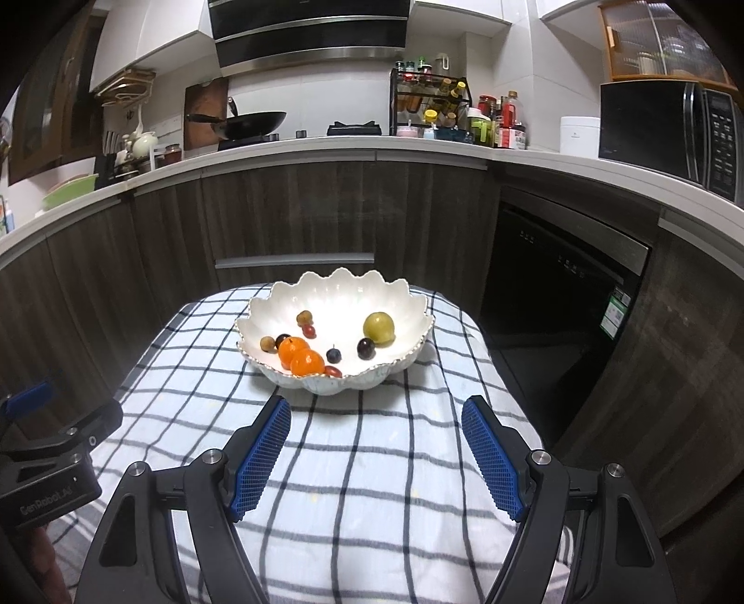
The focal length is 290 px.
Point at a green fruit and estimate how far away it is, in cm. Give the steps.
Pixel: (378, 325)
Opposite edges: (378, 312), (378, 344)
Apparent span = 344 - 312 = 32 px
Actual span ≈ 4.7 cm
Distance from the camera = focal length * actual span / apparent span = 290 * 4.7 / 32 = 42.6 cm
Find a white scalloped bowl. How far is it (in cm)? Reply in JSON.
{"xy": [339, 300], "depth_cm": 51.4}
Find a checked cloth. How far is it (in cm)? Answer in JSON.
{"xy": [375, 506], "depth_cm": 22.8}
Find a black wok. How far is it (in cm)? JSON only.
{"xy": [254, 124], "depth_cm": 83.5}
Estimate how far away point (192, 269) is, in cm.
92.6
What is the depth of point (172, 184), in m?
0.739
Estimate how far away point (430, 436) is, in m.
0.298
